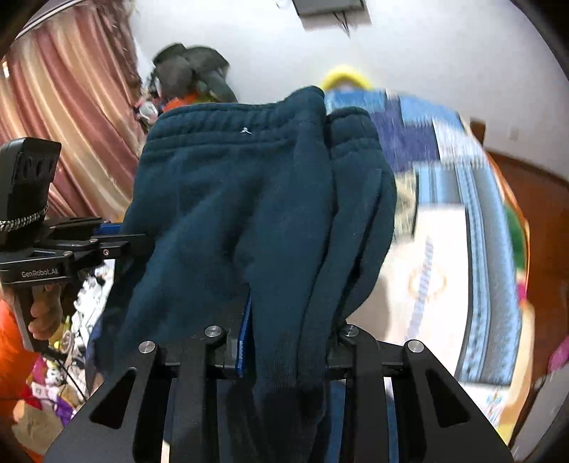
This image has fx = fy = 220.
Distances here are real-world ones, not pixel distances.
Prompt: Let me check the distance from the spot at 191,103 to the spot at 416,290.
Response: 167.8 cm

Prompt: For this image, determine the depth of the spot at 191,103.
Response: 129.3 cm

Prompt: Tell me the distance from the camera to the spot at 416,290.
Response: 22.8 cm

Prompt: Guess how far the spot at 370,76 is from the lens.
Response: 100.8 cm

